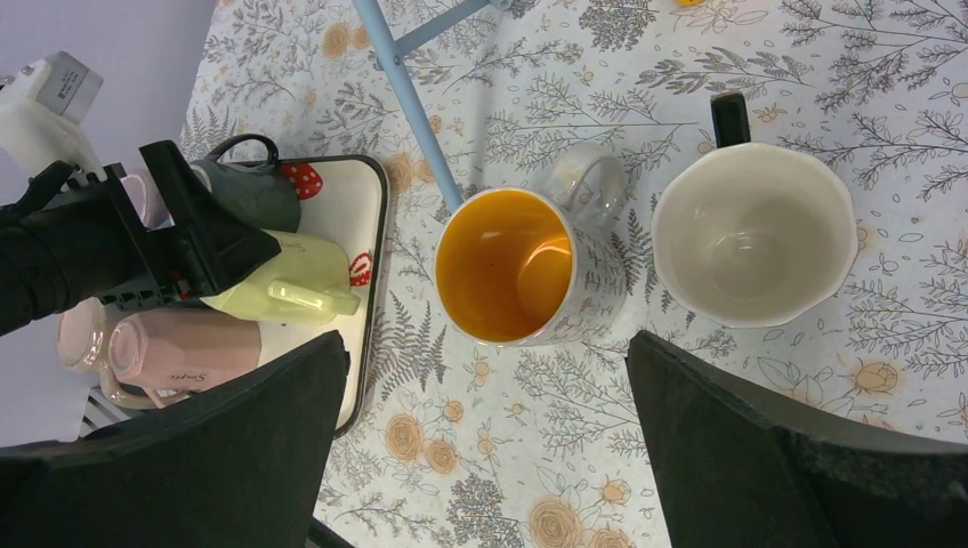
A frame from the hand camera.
(1) After a vertical flip (top swapped with bottom), which half of the image would the mug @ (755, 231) be in, left or right?
A) right
B) left
Solution: A
(2) A person stands in front of the camera, facing it. Which of their hands, left or right, is nearer to the mug?
A) left
B) right
Solution: A
(3) Is it true that the black handle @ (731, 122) is anywhere but the right half of the image?
A) no
B) yes
Solution: A
